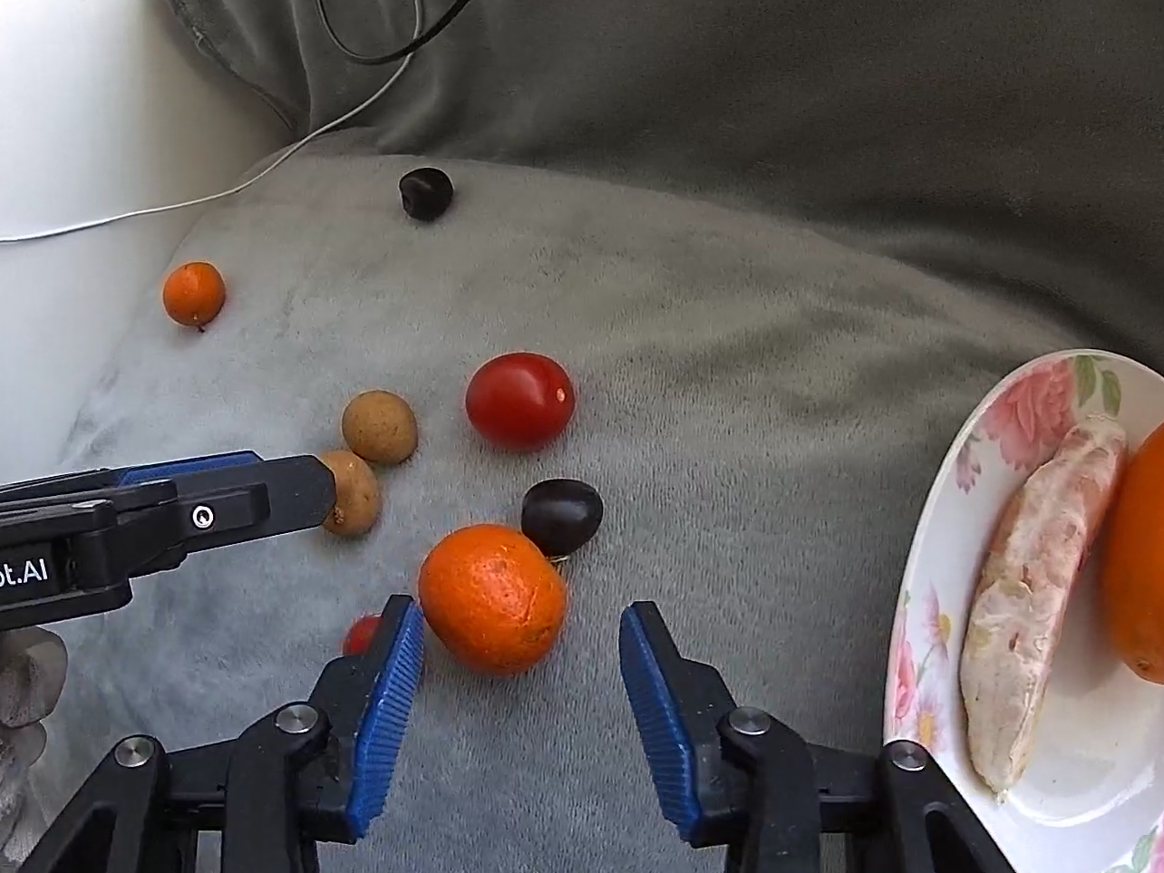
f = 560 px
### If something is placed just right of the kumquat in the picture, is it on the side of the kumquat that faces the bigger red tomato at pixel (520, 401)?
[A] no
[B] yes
[B]

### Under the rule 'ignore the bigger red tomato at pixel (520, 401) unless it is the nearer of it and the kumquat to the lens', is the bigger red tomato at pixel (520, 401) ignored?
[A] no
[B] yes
[A]

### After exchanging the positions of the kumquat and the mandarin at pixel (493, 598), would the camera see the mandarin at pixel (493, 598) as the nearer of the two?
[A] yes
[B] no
[B]

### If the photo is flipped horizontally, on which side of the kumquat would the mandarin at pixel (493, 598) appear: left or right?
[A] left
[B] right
[A]

